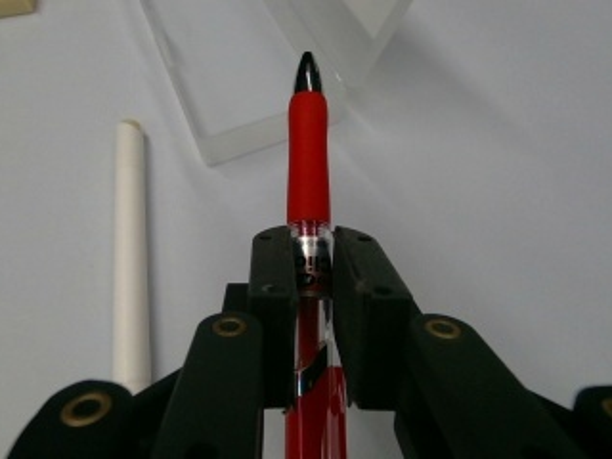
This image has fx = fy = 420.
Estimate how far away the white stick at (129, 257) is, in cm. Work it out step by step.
Real size ≈ 1.2 cm
Opposite edges: (115, 257), (146, 257)
Apparent size = 146 - 115 = 31 px
Depth = focal length * real size / apparent size = 420 * 1.2 / 31 = 16.3 cm
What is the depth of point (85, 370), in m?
0.151
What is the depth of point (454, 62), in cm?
20.9
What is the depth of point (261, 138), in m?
0.185
